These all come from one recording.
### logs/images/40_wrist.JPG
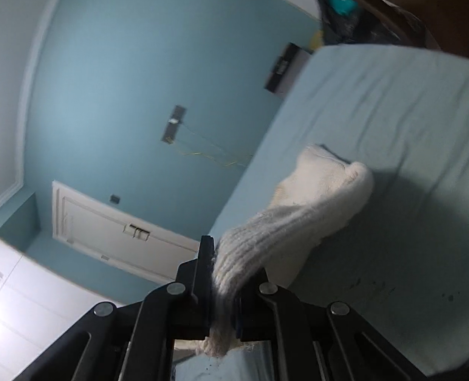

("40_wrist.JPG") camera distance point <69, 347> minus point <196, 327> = -2.4 centimeters
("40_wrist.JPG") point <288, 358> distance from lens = 5.2 centimeters
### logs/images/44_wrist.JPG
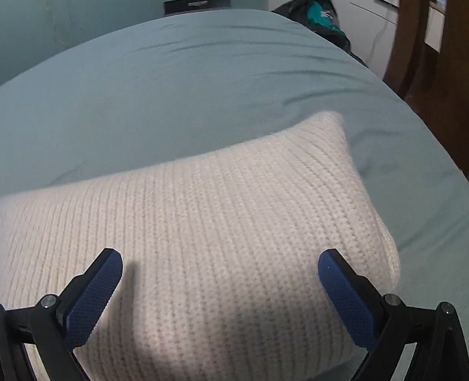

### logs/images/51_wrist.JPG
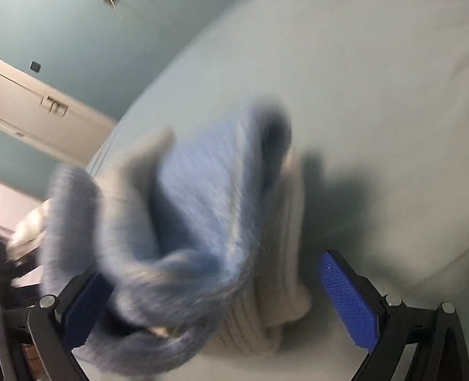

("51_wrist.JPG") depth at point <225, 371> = 12.4 centimeters
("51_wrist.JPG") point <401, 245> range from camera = 10.2 centimeters
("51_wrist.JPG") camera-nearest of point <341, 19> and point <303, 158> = point <303, 158>
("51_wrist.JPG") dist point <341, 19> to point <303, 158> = 20.0 centimeters
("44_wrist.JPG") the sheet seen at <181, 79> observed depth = 37.5 centimeters
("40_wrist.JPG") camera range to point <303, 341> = 5.8 centimeters
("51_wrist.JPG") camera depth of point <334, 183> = 14.4 centimeters
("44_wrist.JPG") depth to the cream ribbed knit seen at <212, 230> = 13.5 centimeters
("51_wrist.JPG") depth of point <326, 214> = 13.9 centimeters
